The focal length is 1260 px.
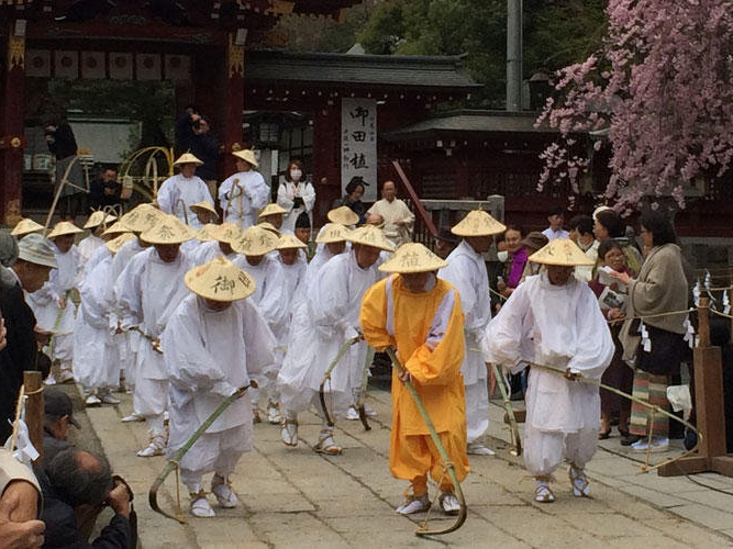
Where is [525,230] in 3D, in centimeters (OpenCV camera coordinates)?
(258, -72, 2031)

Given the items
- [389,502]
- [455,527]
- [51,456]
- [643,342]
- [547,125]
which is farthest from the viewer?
[547,125]

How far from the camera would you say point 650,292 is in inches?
372

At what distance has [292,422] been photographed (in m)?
10.0

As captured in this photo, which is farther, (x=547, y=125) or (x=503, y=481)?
(x=547, y=125)

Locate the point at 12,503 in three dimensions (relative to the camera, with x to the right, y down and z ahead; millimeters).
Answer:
(-643, 417, 2337)

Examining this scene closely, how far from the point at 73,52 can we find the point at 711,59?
10.4 meters

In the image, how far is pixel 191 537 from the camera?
708 cm

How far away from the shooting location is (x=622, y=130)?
58.9 feet

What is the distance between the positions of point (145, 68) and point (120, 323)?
39.1 ft

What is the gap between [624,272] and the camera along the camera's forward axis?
10085 millimetres

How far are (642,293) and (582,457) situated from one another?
198 centimetres

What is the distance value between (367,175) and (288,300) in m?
11.6

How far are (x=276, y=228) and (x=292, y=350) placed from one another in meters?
2.35

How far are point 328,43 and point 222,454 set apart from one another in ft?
127

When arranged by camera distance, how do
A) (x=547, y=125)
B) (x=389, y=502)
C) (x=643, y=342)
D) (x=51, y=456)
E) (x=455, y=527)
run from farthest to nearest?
1. (x=547, y=125)
2. (x=643, y=342)
3. (x=389, y=502)
4. (x=455, y=527)
5. (x=51, y=456)

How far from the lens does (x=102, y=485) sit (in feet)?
14.4

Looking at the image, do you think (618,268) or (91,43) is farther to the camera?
(91,43)

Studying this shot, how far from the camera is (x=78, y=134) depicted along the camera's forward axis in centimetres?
3386

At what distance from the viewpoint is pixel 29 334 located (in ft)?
19.6

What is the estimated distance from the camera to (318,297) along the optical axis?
1020 centimetres

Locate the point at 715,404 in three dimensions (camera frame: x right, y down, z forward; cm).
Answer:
(244, 91, 869)

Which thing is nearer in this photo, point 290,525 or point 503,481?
point 290,525
